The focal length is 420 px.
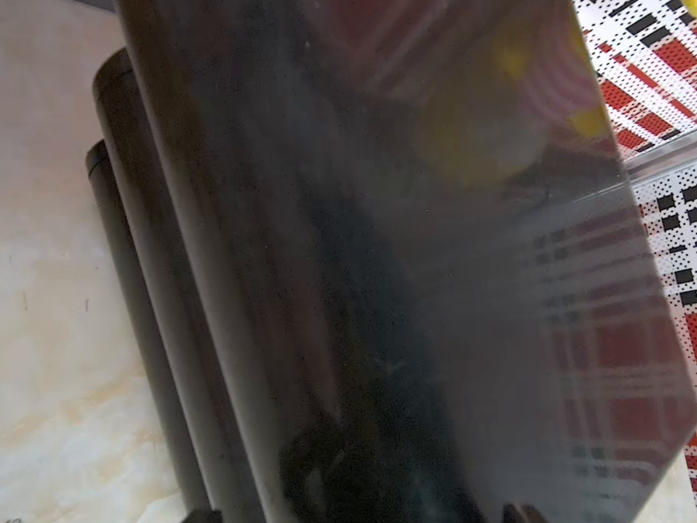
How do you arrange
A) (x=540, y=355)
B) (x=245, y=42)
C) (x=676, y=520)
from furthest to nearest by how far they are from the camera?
1. (x=676, y=520)
2. (x=540, y=355)
3. (x=245, y=42)

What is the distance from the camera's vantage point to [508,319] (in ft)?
0.410

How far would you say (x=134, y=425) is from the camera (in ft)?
0.711

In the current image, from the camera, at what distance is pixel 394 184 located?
11.4 cm

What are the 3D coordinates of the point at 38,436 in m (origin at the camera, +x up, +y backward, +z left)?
(-0.077, -0.196, 0.144)

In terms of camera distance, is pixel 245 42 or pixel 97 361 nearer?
pixel 245 42

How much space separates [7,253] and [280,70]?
184mm

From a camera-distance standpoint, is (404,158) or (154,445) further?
(154,445)

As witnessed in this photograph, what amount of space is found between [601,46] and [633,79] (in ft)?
0.291

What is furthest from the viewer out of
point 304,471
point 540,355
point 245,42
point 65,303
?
point 65,303

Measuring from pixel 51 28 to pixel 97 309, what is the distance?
0.496 feet

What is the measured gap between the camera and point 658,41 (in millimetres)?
428

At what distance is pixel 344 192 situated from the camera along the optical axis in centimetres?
10.5

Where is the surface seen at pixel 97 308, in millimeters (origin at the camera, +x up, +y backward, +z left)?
(-24, -222, 130)

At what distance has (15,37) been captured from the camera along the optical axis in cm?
23.7

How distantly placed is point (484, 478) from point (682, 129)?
2.236 ft

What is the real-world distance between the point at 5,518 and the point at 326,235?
0.201 m

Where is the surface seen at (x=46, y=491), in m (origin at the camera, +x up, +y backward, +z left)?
(-0.100, -0.192, 0.138)

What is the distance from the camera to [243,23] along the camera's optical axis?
10.6 cm

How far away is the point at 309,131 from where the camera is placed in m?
0.105

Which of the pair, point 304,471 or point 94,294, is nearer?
point 304,471

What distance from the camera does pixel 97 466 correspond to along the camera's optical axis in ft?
0.670

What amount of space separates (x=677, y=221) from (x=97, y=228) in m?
0.738
